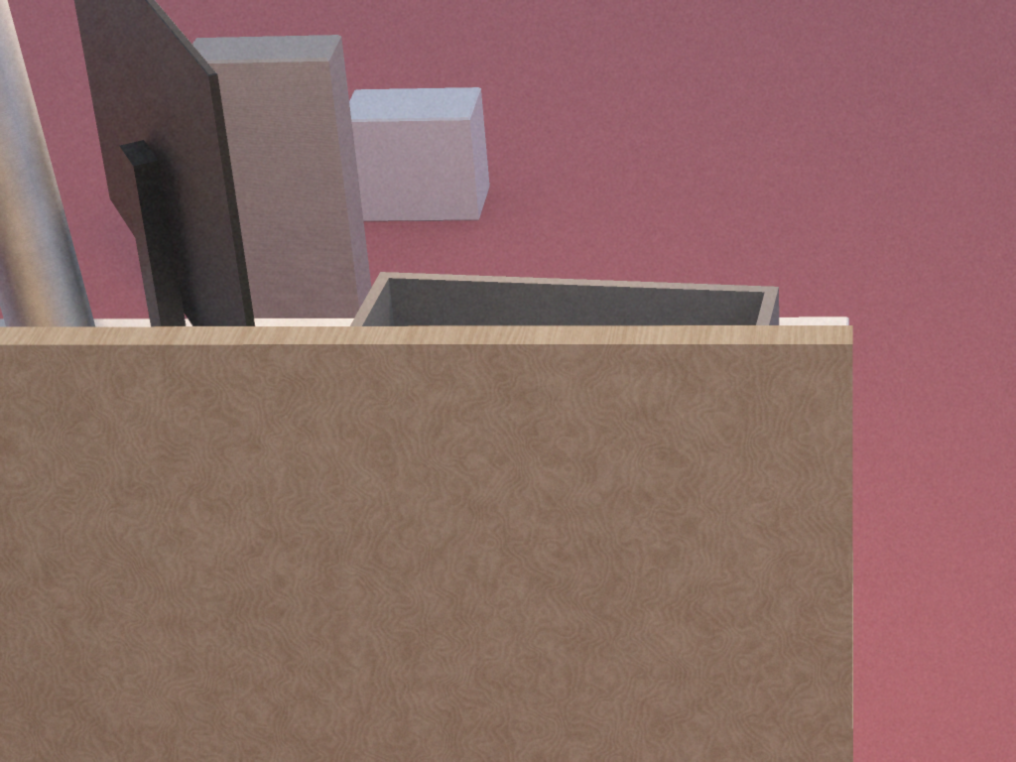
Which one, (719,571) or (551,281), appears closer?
(719,571)

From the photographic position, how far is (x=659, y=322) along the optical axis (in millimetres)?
2271

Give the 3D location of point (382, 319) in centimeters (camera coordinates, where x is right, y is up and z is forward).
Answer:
(-12.4, 6.1, 229.8)

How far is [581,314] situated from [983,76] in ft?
8.188

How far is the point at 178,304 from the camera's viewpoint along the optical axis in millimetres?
2288

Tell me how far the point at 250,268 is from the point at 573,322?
132.9 centimetres

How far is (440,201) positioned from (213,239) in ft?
6.934

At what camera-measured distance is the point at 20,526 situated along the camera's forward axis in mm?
1336

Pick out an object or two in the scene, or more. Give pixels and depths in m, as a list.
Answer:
- monitor (167, 162): 2.182 m

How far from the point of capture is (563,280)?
2.281m

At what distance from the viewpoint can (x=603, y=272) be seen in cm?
397.4

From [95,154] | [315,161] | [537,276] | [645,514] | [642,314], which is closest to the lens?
[645,514]

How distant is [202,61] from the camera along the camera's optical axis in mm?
1943

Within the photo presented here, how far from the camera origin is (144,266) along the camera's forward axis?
7.520 ft

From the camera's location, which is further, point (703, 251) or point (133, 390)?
point (703, 251)

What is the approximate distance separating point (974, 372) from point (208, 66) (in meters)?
1.942

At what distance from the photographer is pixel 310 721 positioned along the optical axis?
1383 mm

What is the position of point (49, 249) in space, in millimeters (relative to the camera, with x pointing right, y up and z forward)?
(-387, 111, 1956)
